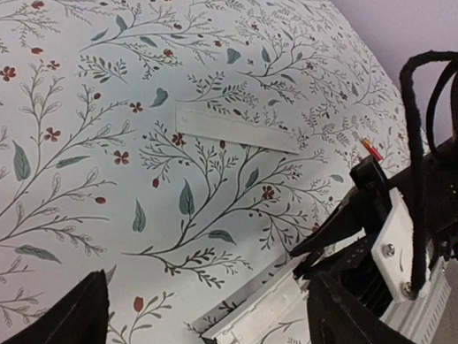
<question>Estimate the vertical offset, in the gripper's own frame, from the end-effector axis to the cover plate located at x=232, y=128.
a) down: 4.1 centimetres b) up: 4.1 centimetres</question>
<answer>a) down: 4.1 centimetres</answer>
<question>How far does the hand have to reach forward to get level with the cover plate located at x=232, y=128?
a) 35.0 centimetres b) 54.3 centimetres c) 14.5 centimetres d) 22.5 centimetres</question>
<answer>d) 22.5 centimetres</answer>
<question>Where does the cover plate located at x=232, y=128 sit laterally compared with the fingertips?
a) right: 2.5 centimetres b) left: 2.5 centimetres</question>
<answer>a) right: 2.5 centimetres</answer>
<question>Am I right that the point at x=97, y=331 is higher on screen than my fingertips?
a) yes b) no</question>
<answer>b) no</answer>
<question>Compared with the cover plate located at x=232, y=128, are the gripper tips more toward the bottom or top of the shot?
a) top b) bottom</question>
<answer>b) bottom</answer>
